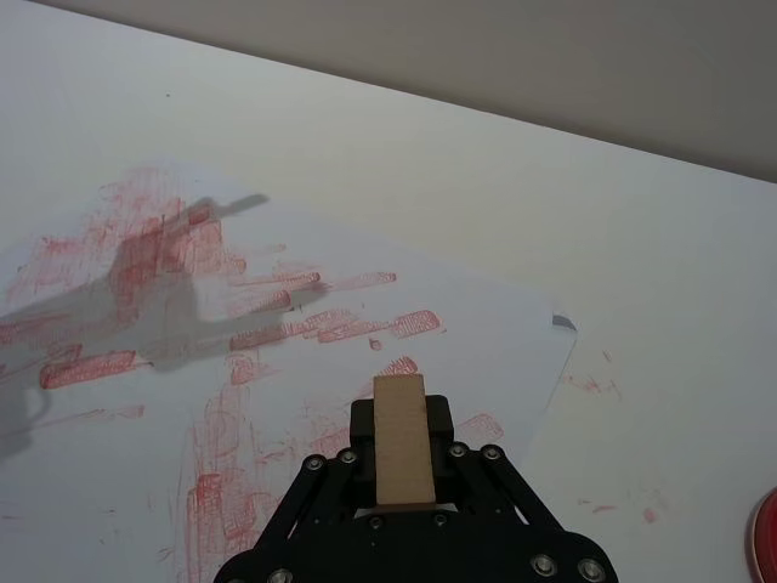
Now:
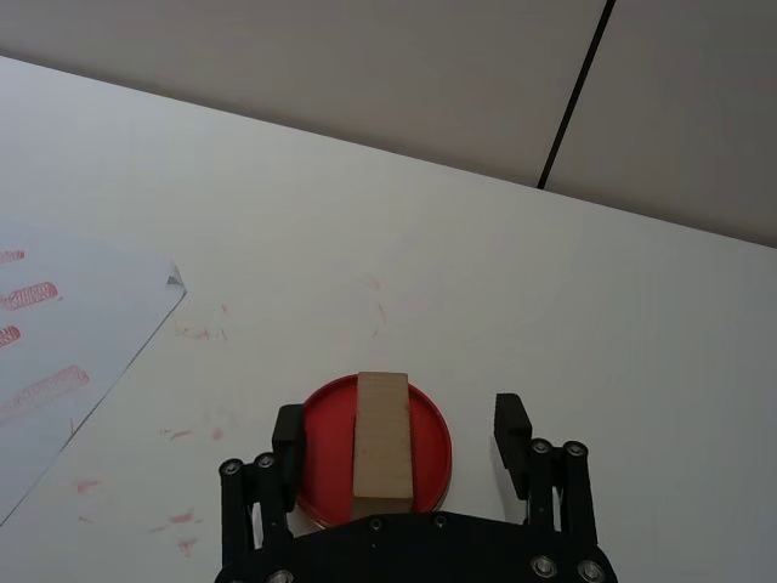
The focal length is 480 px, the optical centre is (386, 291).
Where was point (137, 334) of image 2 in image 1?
[528, 380]
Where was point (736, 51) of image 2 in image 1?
out of view
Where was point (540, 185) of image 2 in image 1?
out of view
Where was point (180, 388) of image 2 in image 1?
[590, 450]
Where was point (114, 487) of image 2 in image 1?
hidden
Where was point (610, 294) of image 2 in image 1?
out of view
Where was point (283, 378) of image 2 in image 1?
[701, 456]
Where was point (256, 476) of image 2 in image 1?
on the gripper
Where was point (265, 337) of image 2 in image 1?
[664, 401]
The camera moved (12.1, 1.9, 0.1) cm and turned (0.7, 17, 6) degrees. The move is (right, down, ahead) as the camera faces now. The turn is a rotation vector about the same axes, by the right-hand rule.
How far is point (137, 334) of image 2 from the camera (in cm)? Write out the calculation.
Same point in image 1: (528, 380)
Lens distortion: small
Without the rotation = (528, 380) rotated by (-0.7, -17, -6) degrees = (390, 375)
Shift in x = 390 - 137 = 253 px
Pixels from centre = 390 - 386 = 4 px
Depth = (focal length * move right - pixels from centre * move ahead) / shift = (480 * 12.1 - 4 * 0.1) / 253 = (5808 - 0.4) / 253 = 5807.6 / 253 = 23.0 cm
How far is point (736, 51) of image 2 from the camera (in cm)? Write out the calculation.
Same point in image 1: out of view, so can't triangulate
Depth: about 24.0 cm
